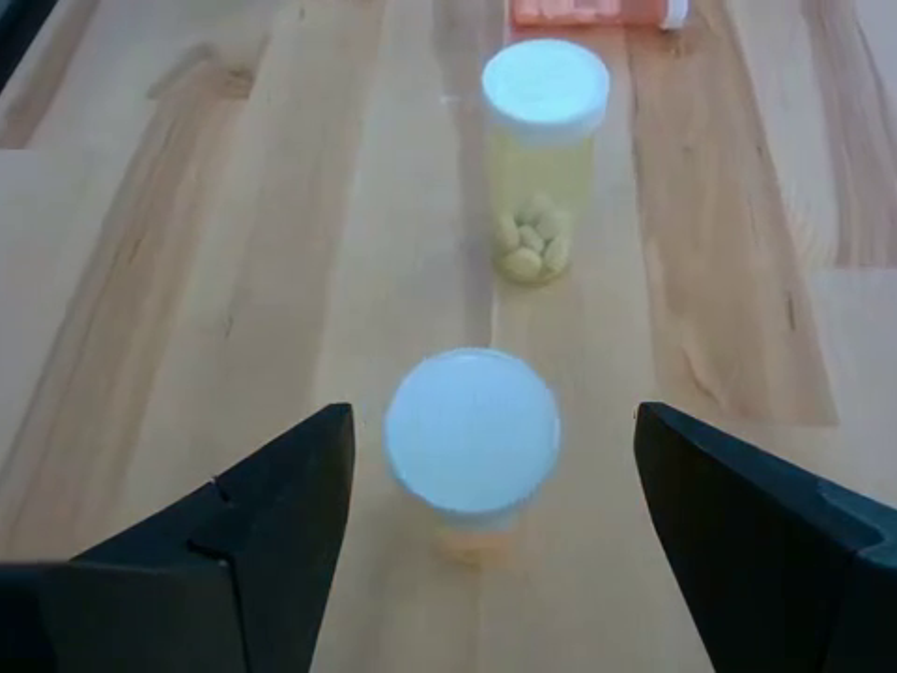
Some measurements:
> Is a finger opening of 0.05m wide enough for the white-capped bottle at <471, 436>? Return a boolean.
True
> In the image, is the white-capped bottle at <471, 436> down or up with respect to the yellow-pill bottle at <544, 139>?
Down.
